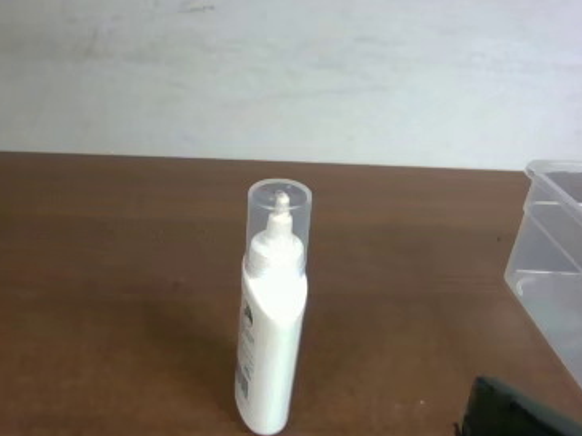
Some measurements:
**Question:** How far away from the viewer does point <539, 51> sit in cm?
**Answer:** That's 60.0cm.

**Question:** Is point <445, 47> more than 99cm from where the picture was taken?
**Answer:** No.

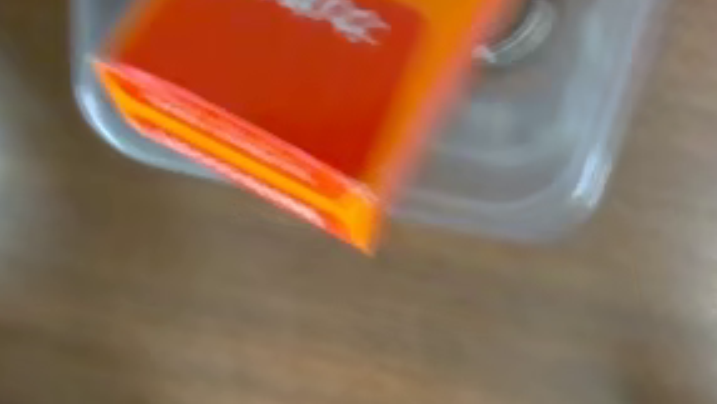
**Question:** How far away from the viewer does point <512, 259> sit in cm?
**Answer:** That's 31.5cm.

**Question:** Is point <693, 342> more than 53cm from where the picture was taken?
**Answer:** No.

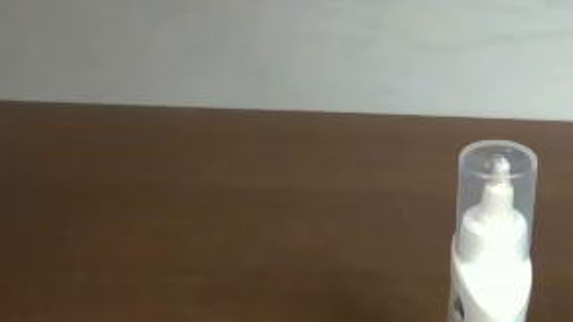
**Question:** How far away from the viewer does point <141, 40> sit in cm?
**Answer:** That's 64.2cm.

**Question:** Is point <109, 265> more than 20cm from where the picture was taken?
**Answer:** Yes.

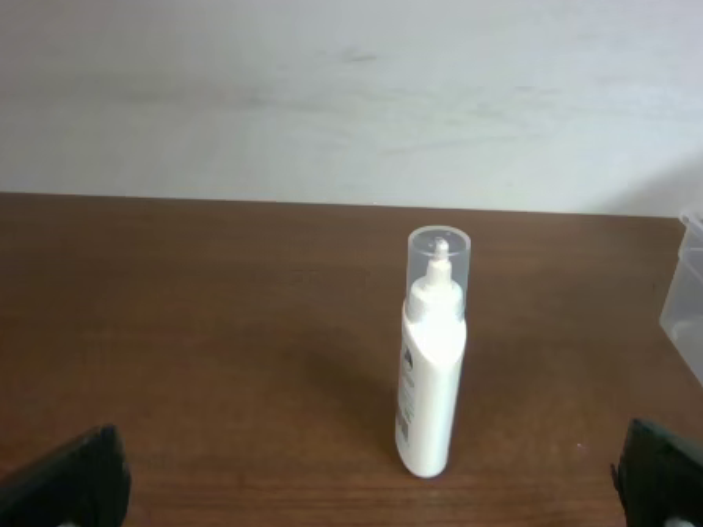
**Question:** How far away from the viewer does point <61, 316> sit in cm?
**Answer:** That's 42.4cm.

**Question:** Is point <413, 154> more than 30cm from where the picture was taken?
**Answer:** Yes.

